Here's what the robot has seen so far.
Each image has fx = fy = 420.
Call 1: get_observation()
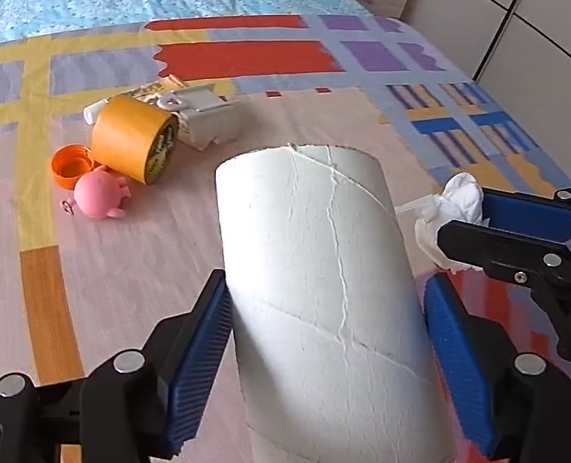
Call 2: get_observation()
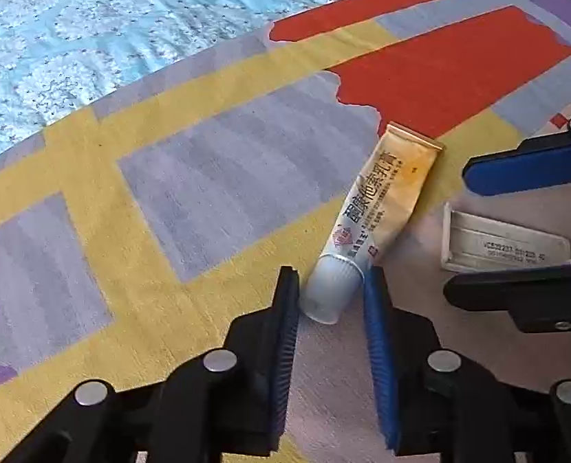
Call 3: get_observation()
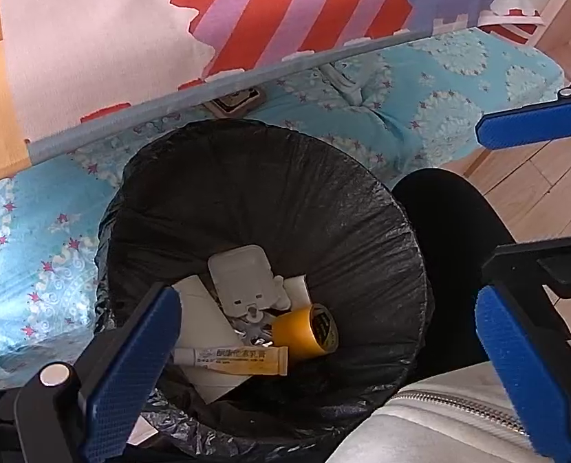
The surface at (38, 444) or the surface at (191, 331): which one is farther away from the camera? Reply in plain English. I'd go with the surface at (191, 331).
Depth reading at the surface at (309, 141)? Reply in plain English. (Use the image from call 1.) Maybe 0.322 meters.
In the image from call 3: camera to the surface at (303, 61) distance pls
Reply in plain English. Close to 0.242 meters.
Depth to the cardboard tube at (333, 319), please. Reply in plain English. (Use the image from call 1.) Its depth is about 0.100 meters.
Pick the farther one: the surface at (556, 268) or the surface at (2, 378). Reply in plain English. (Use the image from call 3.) The surface at (2, 378) is more distant.
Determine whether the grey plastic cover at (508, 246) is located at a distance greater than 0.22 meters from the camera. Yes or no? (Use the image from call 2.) No.
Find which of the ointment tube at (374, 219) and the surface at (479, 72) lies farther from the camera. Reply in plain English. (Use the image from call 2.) The surface at (479, 72) is the farther one.
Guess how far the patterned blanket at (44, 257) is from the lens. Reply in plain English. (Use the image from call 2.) Maybe 0.135 meters.
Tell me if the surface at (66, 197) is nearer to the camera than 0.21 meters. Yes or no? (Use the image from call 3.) No.
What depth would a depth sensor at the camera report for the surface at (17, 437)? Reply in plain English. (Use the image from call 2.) That's 0.102 meters.
